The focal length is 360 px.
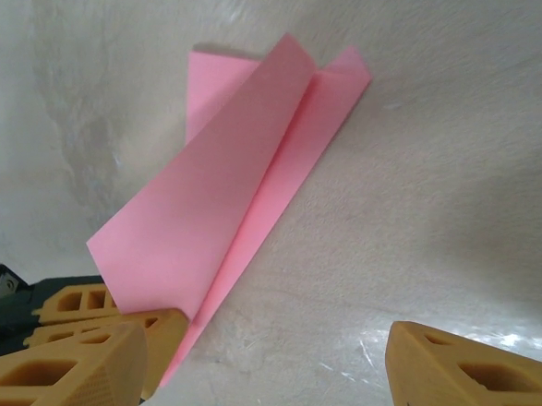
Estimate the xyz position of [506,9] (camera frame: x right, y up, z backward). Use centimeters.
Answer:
(5.6, 4.6, -8.8)

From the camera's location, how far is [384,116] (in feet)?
0.368

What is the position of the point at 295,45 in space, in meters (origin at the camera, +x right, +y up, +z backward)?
(0.008, 0.051, -0.119)

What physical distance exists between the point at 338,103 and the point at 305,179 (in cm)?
3.0

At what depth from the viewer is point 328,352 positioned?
0.148 m

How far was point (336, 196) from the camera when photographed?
12.9 centimetres

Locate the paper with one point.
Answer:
(221, 191)

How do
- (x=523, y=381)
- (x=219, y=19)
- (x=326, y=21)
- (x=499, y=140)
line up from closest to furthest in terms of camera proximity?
1. (x=523, y=381)
2. (x=499, y=140)
3. (x=326, y=21)
4. (x=219, y=19)

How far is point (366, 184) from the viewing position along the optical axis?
12.1 centimetres

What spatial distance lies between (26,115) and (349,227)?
29.7 centimetres

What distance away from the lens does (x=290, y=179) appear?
13.9cm

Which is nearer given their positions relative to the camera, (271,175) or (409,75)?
(409,75)

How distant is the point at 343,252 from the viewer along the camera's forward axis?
0.133 m

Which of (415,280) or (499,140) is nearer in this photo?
(499,140)

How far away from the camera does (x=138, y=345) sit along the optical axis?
0.089 m

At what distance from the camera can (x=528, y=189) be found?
93 mm

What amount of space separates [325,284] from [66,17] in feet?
0.720

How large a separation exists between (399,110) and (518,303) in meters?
0.064
